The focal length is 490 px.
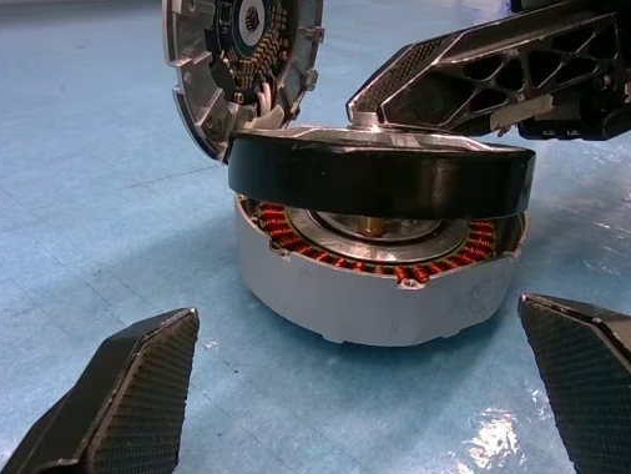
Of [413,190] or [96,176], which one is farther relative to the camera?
[96,176]

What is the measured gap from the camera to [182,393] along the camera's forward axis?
0.095 metres

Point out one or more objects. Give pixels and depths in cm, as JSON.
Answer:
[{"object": "lid", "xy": [238, 44], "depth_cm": 15.3}, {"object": "copper windings", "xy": [284, 233], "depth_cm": 14.9}, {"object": "motor housing", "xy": [382, 280], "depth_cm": 12.2}]

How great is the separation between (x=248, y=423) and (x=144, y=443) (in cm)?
5.2

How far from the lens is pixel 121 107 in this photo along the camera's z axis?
0.300m

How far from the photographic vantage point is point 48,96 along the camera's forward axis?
306 mm

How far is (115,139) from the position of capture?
26.1 centimetres

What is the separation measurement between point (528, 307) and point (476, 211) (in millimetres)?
28

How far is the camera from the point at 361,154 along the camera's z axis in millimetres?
110

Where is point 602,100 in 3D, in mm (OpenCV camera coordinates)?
(90, -43, 154)

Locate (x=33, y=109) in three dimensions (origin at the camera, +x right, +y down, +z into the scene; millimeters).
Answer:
(-166, -75, 287)

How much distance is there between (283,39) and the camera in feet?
0.573

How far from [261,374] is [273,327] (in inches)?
0.75

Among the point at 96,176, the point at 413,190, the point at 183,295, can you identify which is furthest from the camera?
the point at 96,176

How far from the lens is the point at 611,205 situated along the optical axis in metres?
0.246

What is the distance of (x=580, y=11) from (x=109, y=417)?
0.513 feet

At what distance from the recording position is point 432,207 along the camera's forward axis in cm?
11.4

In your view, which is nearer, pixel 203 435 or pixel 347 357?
pixel 203 435
